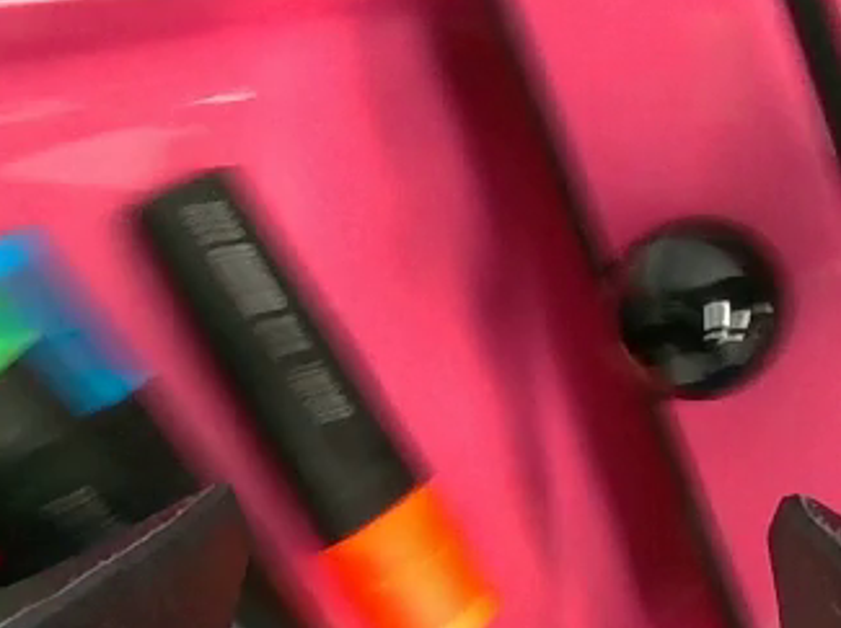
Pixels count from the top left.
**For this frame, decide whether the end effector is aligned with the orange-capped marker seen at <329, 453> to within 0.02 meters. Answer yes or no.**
No.

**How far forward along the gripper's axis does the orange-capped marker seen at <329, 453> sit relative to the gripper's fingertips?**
0.032 meters.

